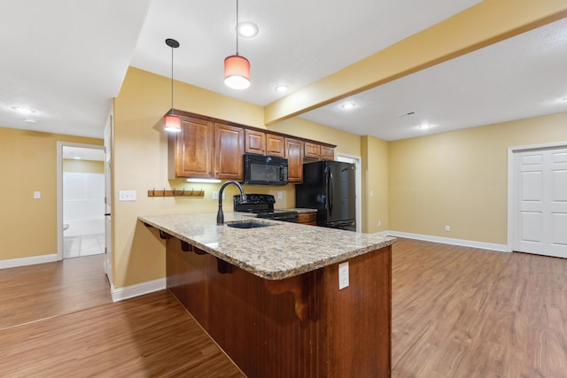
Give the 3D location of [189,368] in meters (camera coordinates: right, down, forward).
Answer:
(-0.64, 1.22, 1.60)

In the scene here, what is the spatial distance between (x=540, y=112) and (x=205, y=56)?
5499 millimetres

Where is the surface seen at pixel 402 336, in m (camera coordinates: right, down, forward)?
(0.98, 1.22, 1.93)

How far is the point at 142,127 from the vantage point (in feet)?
8.86

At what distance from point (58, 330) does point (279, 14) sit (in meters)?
3.24

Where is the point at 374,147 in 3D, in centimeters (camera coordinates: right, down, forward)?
(228, -105, 589)

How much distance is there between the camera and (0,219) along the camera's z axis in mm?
3648

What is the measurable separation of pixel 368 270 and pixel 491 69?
2.99 meters

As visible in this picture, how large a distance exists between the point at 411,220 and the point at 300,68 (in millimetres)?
4892

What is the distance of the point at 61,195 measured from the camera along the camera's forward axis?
4.09m

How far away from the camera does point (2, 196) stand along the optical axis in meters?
3.67

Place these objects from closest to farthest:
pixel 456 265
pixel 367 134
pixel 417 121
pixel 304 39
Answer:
pixel 304 39 < pixel 456 265 < pixel 417 121 < pixel 367 134

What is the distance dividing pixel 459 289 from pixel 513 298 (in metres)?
0.48

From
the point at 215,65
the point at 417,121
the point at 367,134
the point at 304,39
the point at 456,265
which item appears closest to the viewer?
the point at 304,39

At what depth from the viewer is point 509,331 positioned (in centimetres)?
197

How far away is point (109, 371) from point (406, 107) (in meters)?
4.68

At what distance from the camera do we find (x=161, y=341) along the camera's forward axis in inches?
74.4

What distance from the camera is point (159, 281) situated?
2.84m

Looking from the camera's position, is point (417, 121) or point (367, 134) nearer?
point (417, 121)

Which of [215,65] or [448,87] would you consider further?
[448,87]

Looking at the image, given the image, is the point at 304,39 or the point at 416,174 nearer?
the point at 304,39

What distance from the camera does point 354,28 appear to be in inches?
80.0

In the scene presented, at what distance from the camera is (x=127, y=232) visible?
8.58ft
